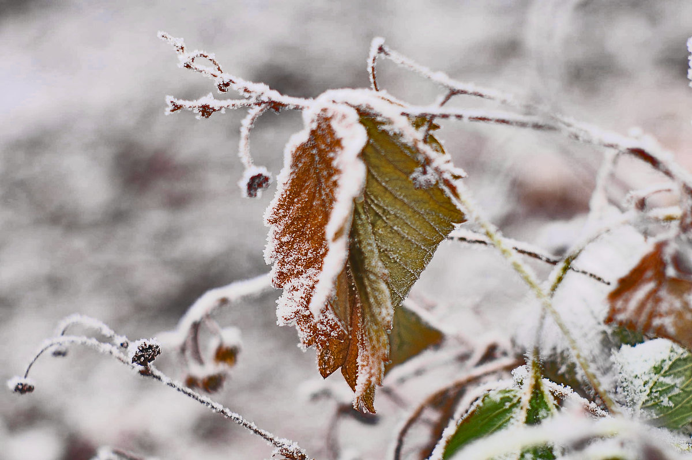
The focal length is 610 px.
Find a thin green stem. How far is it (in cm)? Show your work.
Pixel: (535, 287)
Opposite edges: (456, 184), (618, 412)
Size in the image = √((618 − 456)² + (412 − 184)²) = 280 px
True size ≈ 6.6 cm
Distance from the camera = focal length × true size ÷ size in the image = 610 × 6.6 ÷ 280 = 14.4 cm
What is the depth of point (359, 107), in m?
0.15
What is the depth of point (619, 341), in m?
0.20
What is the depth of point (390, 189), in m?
0.16
